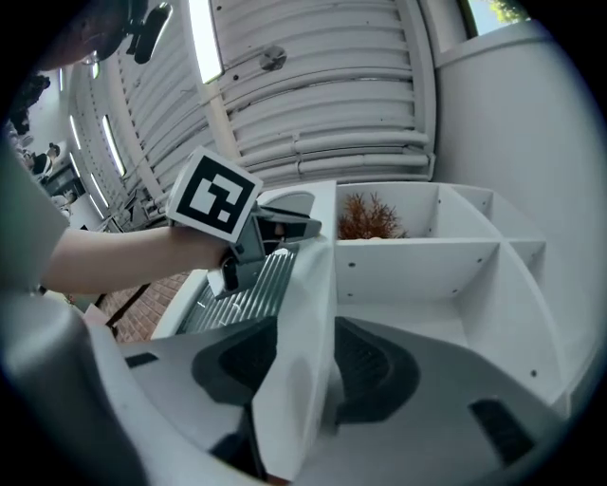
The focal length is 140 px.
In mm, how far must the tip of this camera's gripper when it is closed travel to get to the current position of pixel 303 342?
59

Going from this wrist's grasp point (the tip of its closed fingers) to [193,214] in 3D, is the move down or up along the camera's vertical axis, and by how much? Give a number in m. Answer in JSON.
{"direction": "up", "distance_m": 0.077}

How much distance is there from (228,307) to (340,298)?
294 millimetres

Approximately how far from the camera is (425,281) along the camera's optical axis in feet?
0.905

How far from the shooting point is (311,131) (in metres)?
1.128

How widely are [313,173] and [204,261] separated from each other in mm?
1117

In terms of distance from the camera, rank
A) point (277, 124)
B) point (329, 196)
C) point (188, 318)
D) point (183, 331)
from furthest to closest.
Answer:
1. point (277, 124)
2. point (329, 196)
3. point (188, 318)
4. point (183, 331)

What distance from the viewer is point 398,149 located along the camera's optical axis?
1.029m

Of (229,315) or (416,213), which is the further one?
(416,213)

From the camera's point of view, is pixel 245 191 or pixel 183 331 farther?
pixel 183 331

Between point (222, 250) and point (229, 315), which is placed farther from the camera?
point (229, 315)

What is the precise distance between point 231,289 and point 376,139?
113.1 cm

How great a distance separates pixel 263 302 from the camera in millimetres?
195

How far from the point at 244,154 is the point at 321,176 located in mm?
976

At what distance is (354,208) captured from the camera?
1.298 feet

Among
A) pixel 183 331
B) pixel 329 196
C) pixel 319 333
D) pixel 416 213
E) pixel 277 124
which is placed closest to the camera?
pixel 319 333

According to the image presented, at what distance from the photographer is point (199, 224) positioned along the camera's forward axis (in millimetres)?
101

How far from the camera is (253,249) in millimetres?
140

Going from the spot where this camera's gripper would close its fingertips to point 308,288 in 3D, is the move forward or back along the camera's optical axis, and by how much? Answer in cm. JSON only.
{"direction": "forward", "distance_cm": 8.0}

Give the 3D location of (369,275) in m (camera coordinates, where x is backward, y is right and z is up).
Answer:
(-0.297, 0.146, -0.068)

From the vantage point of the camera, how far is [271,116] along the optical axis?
1.081 meters

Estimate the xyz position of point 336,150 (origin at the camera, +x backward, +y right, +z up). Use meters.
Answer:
(-1.152, 0.298, 0.862)

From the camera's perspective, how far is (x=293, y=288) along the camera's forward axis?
0.635 feet

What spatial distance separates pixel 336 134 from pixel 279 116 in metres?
0.566

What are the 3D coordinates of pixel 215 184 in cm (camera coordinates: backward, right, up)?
(-9.9, -7.0, 4.8)

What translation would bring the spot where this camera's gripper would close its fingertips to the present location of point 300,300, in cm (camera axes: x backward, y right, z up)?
(-6.9, 0.3, -1.8)

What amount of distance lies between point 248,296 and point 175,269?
114mm
